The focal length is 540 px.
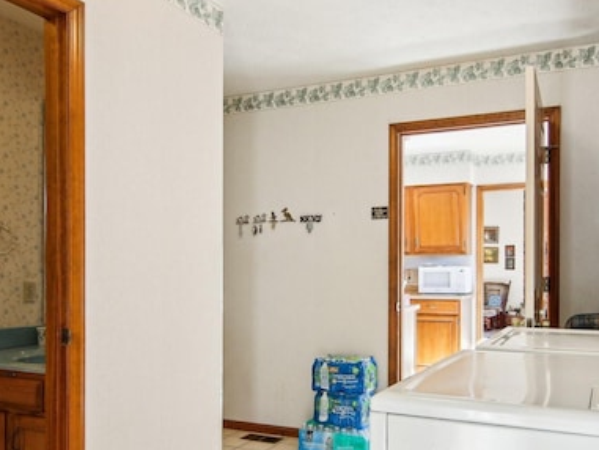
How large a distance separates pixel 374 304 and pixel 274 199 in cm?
108

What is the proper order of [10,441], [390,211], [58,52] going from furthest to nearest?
[390,211] → [10,441] → [58,52]

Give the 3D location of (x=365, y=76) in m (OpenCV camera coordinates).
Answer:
(0.45, -0.99, 3.66)

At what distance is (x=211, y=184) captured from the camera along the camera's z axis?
2.70 meters

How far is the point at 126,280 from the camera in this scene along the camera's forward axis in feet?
7.19

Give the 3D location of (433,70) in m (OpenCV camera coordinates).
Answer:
(0.86, -0.99, 3.46)

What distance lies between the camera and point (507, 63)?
127 inches

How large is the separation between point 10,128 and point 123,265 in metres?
1.39

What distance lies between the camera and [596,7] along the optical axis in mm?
2562

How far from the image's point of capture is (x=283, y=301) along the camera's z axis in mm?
3882

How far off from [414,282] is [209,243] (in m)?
4.57

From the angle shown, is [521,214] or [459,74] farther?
[521,214]

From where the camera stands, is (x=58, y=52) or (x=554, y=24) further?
(x=554, y=24)

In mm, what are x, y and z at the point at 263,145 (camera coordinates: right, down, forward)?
(-256, -578, 4063)

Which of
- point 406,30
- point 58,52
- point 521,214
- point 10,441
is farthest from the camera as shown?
point 521,214

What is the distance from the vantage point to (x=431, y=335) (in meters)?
6.06

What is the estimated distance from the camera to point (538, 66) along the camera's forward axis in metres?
3.13

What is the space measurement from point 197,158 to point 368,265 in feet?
4.86

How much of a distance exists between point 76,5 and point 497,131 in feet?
13.3

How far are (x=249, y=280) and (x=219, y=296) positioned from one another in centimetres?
131

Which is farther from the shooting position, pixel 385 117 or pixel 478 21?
pixel 385 117

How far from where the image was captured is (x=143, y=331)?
7.41ft

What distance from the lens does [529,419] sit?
83 cm
